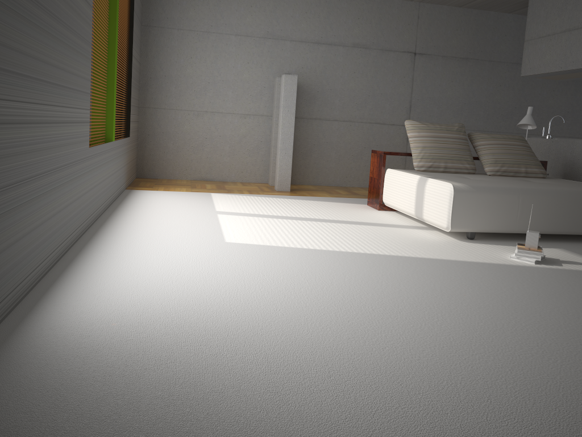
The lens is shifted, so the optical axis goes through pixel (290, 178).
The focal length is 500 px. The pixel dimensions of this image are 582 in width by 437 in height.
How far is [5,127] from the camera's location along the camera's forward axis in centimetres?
214

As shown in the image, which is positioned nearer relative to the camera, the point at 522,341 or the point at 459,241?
the point at 522,341

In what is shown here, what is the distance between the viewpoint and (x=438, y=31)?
8.51 m

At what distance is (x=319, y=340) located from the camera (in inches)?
87.5

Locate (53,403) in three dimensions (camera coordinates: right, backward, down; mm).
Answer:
(-759, -1606, 720)

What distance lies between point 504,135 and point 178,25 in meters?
4.94

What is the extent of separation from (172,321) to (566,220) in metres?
4.00

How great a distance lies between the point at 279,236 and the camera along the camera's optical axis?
4282mm

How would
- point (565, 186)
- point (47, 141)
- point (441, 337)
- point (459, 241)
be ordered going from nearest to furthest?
point (441, 337) → point (47, 141) → point (459, 241) → point (565, 186)

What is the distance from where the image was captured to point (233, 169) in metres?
8.08

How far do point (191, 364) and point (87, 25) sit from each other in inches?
110

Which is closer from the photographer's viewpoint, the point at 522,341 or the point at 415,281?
the point at 522,341

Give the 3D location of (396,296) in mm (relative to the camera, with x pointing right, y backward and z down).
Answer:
(607, -2892, 681)

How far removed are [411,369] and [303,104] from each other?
6492mm

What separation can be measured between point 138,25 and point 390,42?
13.2 ft

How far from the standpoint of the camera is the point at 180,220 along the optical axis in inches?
185

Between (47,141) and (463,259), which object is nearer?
(47,141)

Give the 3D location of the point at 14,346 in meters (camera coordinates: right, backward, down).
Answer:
(-1.09, -1.98, 0.66)

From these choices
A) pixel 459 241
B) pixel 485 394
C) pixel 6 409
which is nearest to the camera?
pixel 6 409

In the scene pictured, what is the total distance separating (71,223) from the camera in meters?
3.47

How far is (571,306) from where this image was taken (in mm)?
2925

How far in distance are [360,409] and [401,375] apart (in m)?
0.32

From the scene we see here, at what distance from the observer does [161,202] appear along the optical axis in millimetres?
5650
